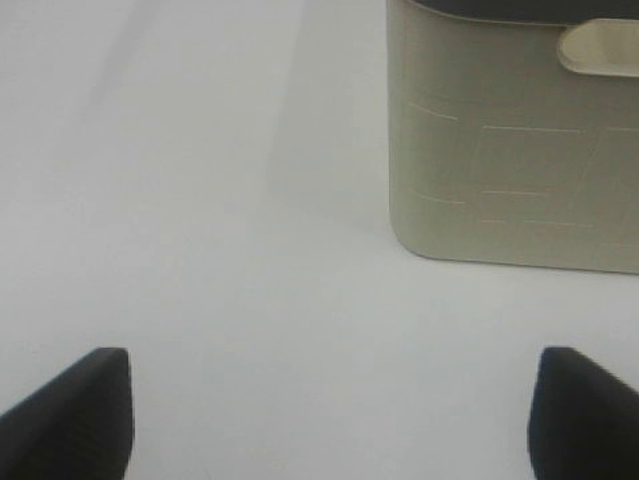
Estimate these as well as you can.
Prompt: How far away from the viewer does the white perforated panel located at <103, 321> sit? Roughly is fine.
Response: not in view

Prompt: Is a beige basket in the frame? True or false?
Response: true

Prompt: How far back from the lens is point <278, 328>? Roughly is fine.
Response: 16 inches

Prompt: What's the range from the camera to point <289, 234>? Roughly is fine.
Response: 17 inches

